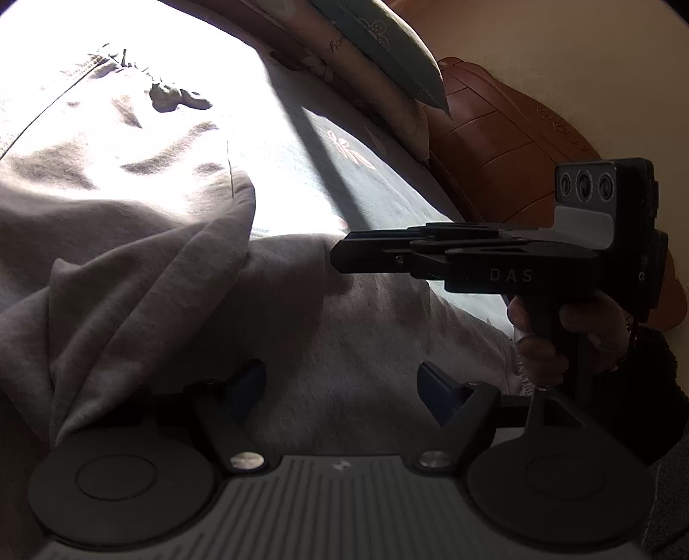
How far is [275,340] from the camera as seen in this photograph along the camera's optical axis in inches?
6.40

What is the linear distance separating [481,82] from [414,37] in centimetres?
66.8

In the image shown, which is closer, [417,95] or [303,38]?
[303,38]

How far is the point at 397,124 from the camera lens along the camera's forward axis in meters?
0.992

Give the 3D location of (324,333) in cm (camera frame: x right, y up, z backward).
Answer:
(-1.0, -2.6, -19.5)

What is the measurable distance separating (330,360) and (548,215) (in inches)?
41.32

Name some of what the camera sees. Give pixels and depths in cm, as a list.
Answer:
- stacked pillows (388, 56): 78.1 cm
- wooden headboard (495, 142): 109.7 cm

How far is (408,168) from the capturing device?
0.844 meters

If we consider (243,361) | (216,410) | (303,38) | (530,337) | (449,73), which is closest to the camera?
(216,410)

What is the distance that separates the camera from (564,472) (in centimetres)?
4.8

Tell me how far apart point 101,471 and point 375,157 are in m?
0.660

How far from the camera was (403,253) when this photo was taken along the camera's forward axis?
0.455 ft

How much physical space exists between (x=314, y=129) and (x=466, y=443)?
1.533ft

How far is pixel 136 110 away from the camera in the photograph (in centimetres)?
17.0

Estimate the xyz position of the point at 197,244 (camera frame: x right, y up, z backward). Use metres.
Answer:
(-0.050, 0.016, -0.104)

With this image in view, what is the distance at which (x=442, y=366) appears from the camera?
0.945 ft

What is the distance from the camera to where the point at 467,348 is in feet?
1.167

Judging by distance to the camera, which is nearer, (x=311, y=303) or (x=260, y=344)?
(x=260, y=344)
